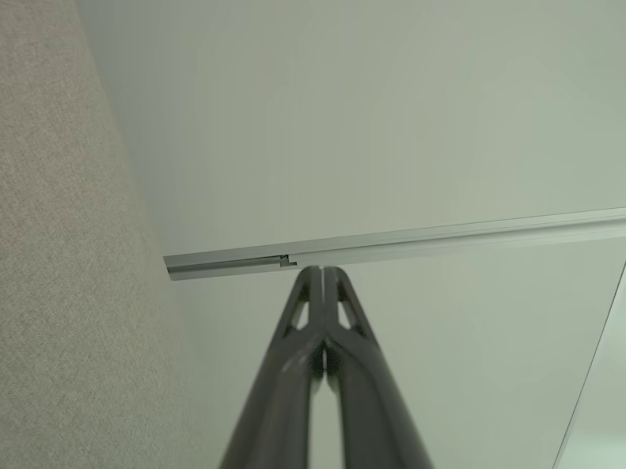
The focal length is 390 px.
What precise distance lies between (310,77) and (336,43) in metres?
0.052

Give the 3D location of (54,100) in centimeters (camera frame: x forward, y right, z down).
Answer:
(25.5, -16.6, -8.6)

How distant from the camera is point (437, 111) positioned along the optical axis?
0.524 meters

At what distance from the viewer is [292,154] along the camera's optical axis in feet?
1.818

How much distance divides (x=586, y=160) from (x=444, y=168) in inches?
8.44

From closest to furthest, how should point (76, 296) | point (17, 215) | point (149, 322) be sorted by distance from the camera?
point (17, 215) < point (76, 296) < point (149, 322)

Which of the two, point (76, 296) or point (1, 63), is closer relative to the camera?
point (1, 63)

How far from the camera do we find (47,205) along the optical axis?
231 millimetres

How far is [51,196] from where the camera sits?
0.777ft

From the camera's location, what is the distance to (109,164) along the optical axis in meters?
0.319

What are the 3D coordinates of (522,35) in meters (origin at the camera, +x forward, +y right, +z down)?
(0.486, 0.268, -0.256)

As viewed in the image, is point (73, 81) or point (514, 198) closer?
point (73, 81)

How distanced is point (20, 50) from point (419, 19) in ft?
1.372

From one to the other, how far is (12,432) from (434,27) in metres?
0.547

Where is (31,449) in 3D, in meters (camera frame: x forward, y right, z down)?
(0.189, -0.141, 0.107)

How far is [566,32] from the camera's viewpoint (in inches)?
19.10

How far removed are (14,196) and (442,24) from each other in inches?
18.96

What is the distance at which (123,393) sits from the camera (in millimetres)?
282

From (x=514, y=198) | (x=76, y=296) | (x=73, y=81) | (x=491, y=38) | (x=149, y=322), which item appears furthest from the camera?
(x=514, y=198)

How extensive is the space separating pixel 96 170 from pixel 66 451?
0.189 m

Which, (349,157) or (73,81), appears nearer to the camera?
(73,81)

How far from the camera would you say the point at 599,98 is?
51.8 cm

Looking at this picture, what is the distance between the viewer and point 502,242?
62.0 cm
